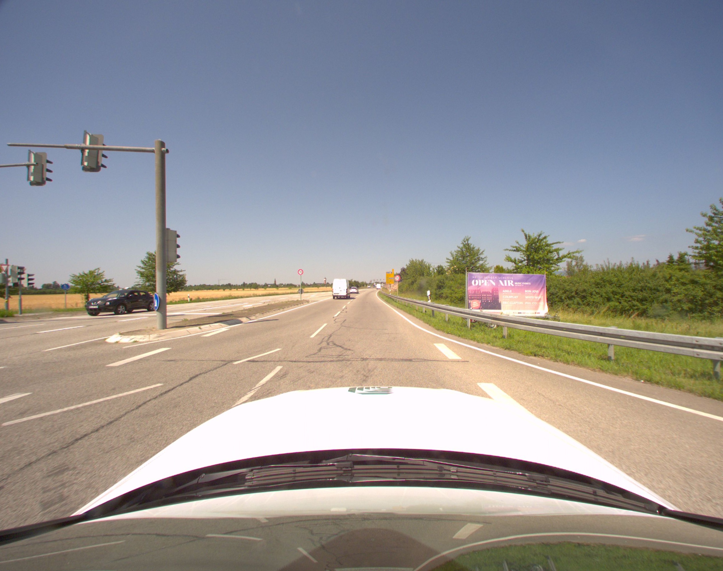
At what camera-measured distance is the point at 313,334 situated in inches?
342

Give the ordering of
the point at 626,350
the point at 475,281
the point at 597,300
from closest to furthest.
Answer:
1. the point at 626,350
2. the point at 475,281
3. the point at 597,300

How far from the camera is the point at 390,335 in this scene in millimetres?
8469

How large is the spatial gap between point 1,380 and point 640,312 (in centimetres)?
2179

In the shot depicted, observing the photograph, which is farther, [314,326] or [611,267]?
[611,267]

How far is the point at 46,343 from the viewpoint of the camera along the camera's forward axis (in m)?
7.65

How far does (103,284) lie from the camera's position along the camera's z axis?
116ft

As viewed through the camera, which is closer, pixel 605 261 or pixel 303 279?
pixel 605 261

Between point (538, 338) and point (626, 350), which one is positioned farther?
point (538, 338)

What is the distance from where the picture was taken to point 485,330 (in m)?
9.34

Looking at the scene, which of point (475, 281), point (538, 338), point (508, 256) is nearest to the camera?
point (538, 338)

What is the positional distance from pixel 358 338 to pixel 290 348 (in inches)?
84.3

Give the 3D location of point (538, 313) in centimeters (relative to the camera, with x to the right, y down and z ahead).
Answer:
(715, 121, 1125)

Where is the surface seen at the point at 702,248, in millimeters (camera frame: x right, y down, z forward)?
(17208, -1794, 13845)

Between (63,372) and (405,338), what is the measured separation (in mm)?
7457

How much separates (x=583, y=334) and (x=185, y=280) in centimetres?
4792

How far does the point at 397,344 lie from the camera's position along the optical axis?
7.05m

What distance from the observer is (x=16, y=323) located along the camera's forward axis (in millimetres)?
13707

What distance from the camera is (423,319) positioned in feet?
40.8

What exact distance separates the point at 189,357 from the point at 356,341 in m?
4.03

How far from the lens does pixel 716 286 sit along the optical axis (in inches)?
487

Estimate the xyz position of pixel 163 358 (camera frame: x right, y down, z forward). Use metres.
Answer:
(-4.43, 1.60, 5.91)

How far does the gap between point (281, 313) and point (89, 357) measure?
9.81 metres
